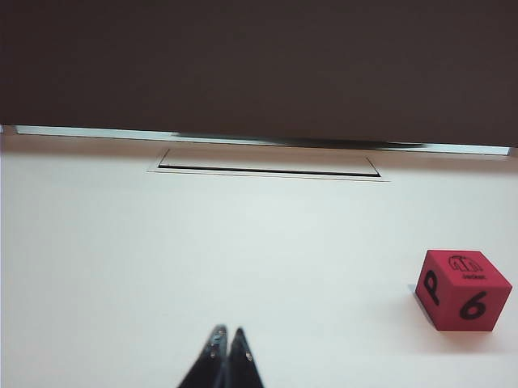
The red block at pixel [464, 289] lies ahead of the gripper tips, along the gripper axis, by 0.16m.
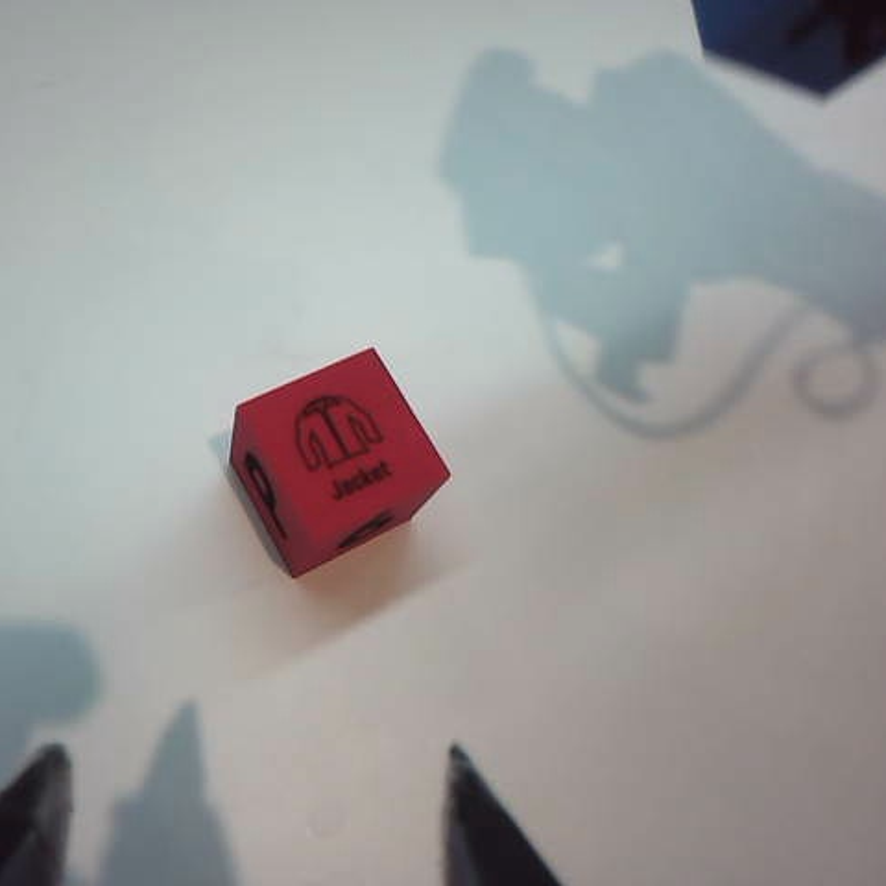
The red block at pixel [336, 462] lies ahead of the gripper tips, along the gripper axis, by 0.16m.
